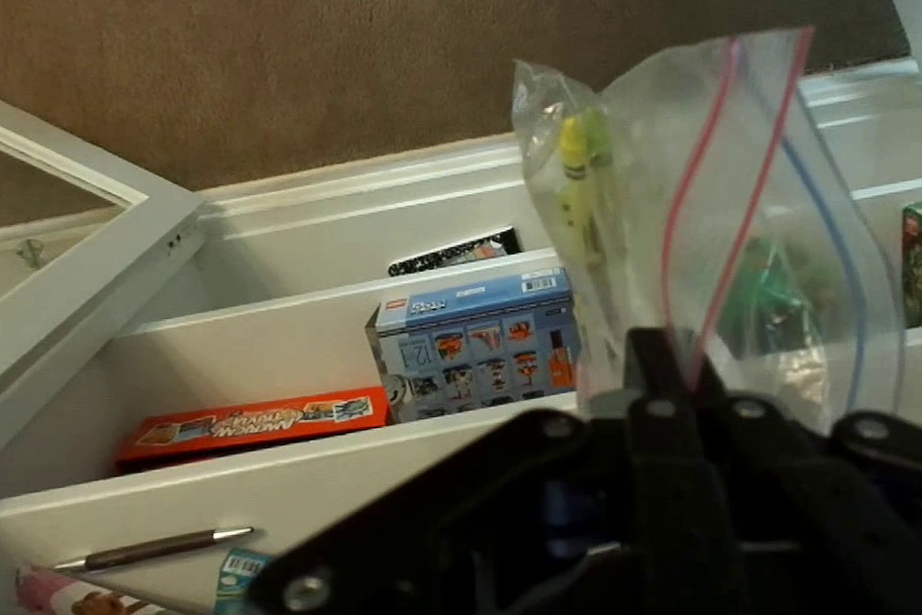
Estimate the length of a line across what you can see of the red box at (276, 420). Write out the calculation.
Physical span: about 27.5 cm
Endpoints: (124, 444), (388, 403)
Apparent span = sqrt((388 - 124)^2 + (444 - 403)^2) = 267 px
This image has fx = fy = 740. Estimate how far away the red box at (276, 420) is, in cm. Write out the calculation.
Distance = focal length * physical span / apparent span = 740 * 27.5 / 267 = 76.2 cm
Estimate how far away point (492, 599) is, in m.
0.112
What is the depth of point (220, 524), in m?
0.511
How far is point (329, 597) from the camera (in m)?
0.085
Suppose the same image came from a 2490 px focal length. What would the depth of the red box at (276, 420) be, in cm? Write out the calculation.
Distance = focal length * physical span / apparent span = 2490 * 27.5 / 267 = 256.5 cm
